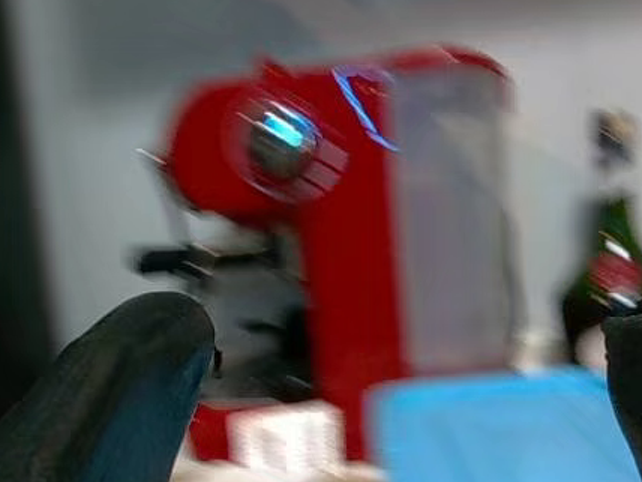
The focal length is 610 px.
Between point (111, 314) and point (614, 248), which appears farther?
point (614, 248)

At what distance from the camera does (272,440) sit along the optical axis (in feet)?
1.343

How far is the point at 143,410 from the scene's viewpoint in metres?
0.074

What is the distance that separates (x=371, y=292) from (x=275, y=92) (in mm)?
145

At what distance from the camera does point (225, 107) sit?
0.414 metres

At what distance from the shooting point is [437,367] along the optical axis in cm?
39.4

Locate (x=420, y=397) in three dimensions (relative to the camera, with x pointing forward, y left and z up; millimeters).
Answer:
(296, -50, -77)

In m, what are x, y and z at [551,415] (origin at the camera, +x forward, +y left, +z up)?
(0.255, -0.100, -0.075)

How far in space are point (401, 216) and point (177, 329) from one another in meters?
0.316

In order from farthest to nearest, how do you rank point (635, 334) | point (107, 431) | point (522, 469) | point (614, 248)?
point (614, 248) → point (522, 469) → point (635, 334) → point (107, 431)

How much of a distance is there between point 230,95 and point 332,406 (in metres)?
0.220

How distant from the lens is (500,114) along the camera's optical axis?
42.0 centimetres

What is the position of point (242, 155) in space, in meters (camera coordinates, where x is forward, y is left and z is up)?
(0.410, 0.052, 0.056)

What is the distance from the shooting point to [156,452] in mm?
79

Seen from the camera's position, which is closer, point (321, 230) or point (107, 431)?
point (107, 431)

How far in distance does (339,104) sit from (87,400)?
0.347 meters

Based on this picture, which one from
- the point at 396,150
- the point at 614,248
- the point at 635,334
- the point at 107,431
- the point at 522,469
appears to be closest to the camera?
the point at 107,431

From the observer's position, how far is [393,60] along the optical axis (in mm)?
387

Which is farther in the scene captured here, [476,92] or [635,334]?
[476,92]

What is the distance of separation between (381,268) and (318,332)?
0.209 feet

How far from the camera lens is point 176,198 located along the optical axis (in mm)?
455

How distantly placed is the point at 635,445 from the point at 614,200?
1.445 feet

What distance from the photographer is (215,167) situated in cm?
41.8
